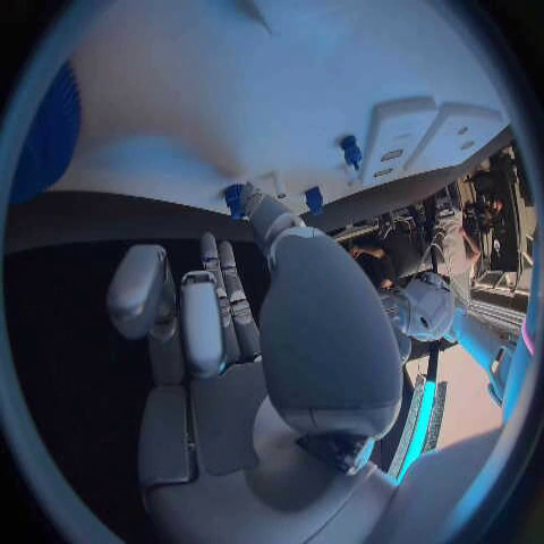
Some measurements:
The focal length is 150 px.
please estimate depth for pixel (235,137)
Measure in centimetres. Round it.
Around 7 cm.
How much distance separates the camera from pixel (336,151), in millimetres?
About 107 mm.
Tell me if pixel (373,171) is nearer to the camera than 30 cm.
Yes.
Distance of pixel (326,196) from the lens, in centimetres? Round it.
Maybe 21 cm.
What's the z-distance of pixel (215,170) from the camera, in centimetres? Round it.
10 cm or so.
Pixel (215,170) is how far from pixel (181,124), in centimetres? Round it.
4 cm
